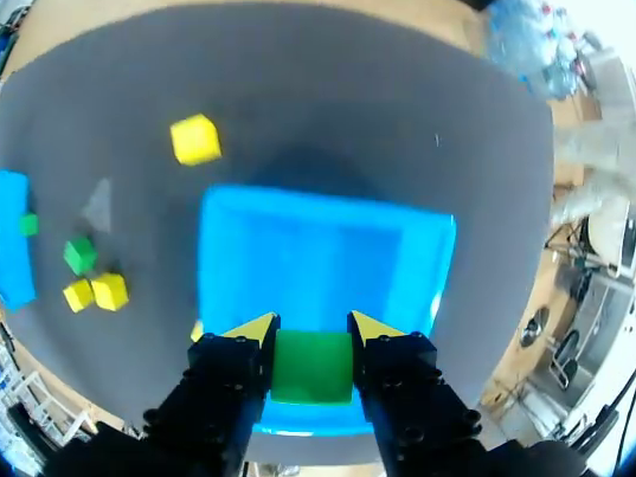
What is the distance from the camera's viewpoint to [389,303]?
0.231 m

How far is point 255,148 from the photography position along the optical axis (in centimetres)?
20.2

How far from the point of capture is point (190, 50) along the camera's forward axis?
17.3cm

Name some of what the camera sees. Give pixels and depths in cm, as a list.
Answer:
- green cube (309, 366): 9.6 cm

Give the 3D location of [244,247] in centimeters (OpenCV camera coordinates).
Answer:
(-6.3, 0.9, 21.1)

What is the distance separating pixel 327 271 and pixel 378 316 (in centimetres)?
7.2

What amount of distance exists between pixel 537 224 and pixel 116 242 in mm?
514

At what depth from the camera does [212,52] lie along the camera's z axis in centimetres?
17.7

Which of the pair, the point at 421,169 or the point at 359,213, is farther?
the point at 421,169

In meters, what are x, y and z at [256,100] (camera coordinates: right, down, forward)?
(-0.055, -0.122, 0.193)

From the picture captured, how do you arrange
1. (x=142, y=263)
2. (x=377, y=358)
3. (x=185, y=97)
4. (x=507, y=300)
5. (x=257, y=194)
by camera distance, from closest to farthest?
(x=377, y=358), (x=257, y=194), (x=185, y=97), (x=142, y=263), (x=507, y=300)

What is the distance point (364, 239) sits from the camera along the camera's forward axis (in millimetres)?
218

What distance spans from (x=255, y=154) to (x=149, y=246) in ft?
0.467

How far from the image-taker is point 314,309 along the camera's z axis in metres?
0.230

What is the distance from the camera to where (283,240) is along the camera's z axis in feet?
0.698

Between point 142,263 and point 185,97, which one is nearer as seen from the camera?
point 185,97

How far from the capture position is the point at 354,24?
17.9 centimetres

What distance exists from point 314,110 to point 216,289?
0.168 meters
